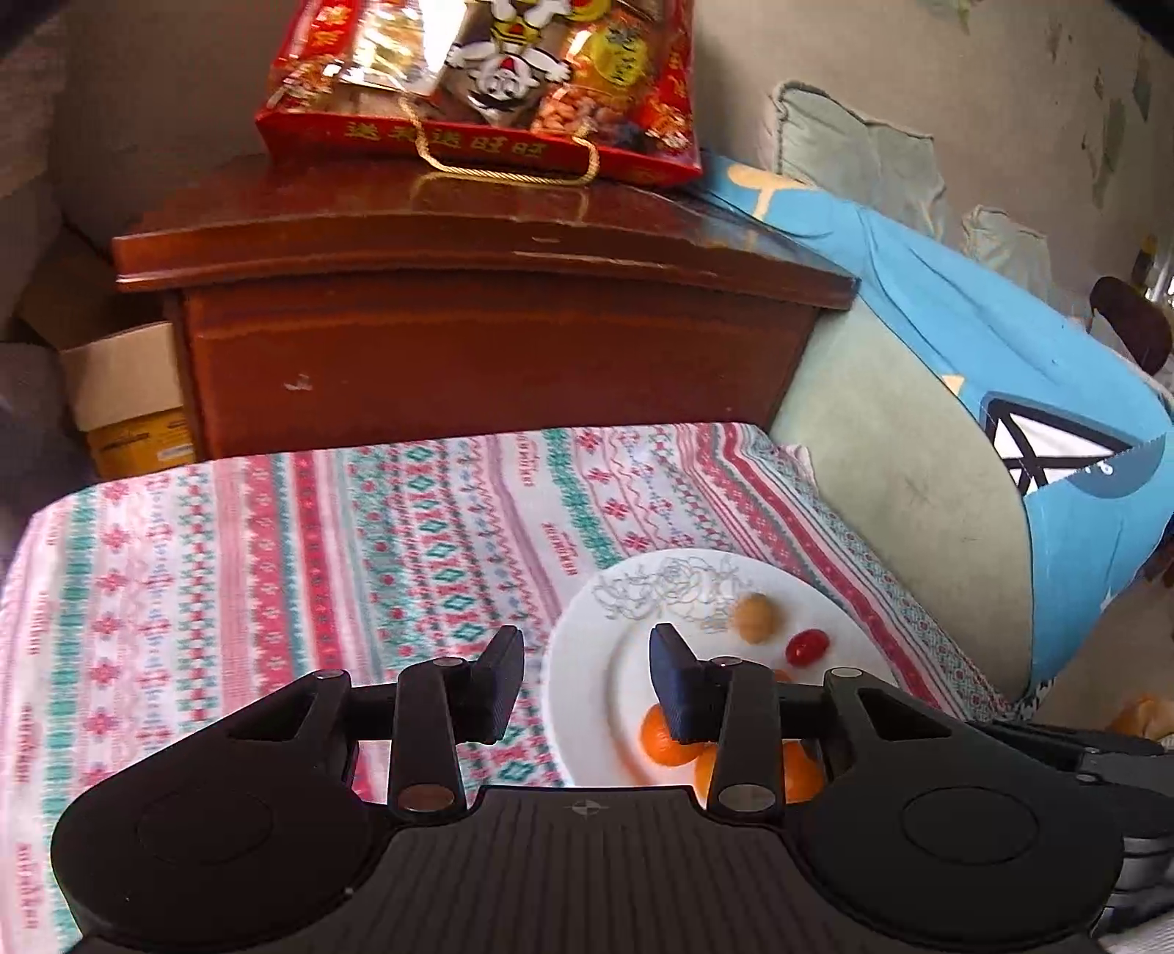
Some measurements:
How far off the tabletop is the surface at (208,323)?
Approx. 11.2 cm.
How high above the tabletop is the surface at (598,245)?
Approx. 15.6 cm.
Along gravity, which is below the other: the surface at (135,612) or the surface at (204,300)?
The surface at (135,612).
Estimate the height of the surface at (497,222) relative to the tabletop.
Approx. 16.5 cm.
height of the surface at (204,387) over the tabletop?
Approx. 7.2 cm.
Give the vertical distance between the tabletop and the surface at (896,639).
Approx. 0.0 cm.
